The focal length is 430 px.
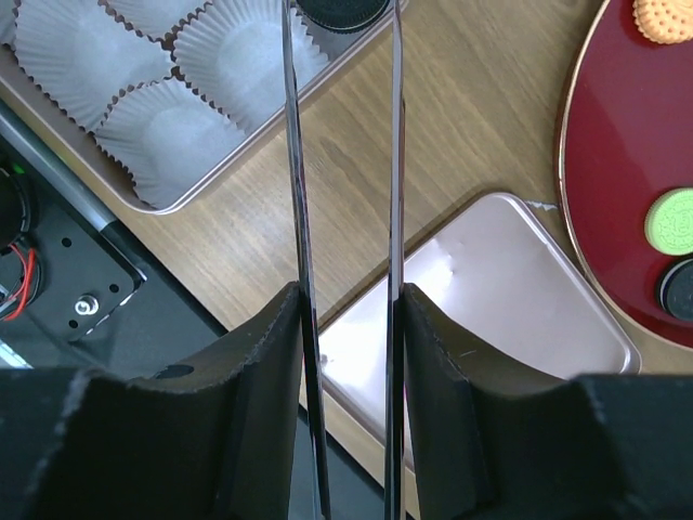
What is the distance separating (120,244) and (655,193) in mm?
349

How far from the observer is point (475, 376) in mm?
72

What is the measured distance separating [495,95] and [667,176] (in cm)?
12.5

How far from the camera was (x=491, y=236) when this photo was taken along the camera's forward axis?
27.8cm

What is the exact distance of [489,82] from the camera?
25.5 cm

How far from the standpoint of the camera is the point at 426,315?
4.24 inches

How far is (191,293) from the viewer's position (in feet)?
0.938

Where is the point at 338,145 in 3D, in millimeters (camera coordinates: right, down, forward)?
(-8, -73, 263)

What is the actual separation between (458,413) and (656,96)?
0.283 metres

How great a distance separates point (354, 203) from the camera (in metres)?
0.272

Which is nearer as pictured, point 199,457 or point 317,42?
point 199,457

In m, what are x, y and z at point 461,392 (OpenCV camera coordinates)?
(0.017, 0.020, 0.066)

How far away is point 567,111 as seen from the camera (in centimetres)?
23.9

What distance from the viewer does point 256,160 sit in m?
0.264

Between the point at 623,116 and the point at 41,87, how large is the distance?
0.334 metres

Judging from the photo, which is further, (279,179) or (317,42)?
(279,179)

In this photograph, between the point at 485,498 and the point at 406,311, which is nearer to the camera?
the point at 485,498
